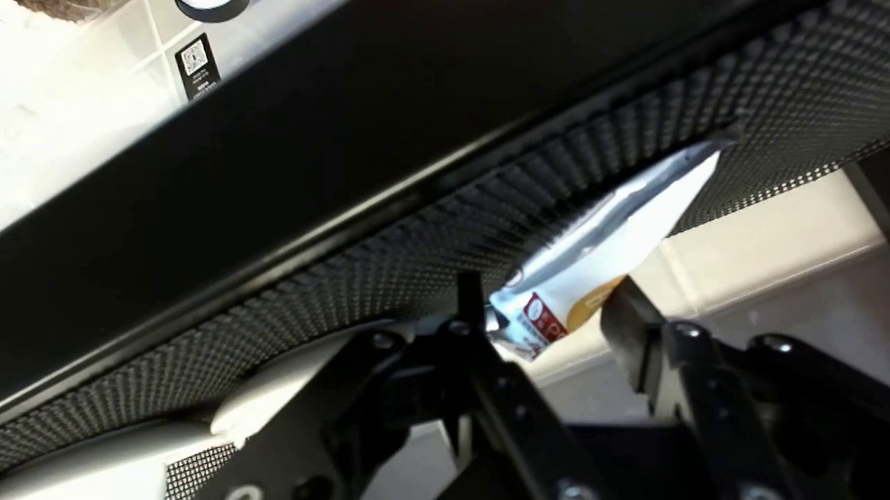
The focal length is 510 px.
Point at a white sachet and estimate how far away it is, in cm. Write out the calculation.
Position in the image: (598, 251)
Endpoints: (589, 208), (640, 263)
Size in the image = sqrt((640 - 589)^2 + (263 - 208)^2) = 75 px
Actual size ≈ 2.2 cm
Distance from the camera = focal length * actual size / size in the image = 510 * 2.2 / 75 = 15.0 cm
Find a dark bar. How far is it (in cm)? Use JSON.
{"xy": [348, 104], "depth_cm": 10.9}
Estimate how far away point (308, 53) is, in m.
0.111
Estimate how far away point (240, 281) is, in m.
0.121
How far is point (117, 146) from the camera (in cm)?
63.0
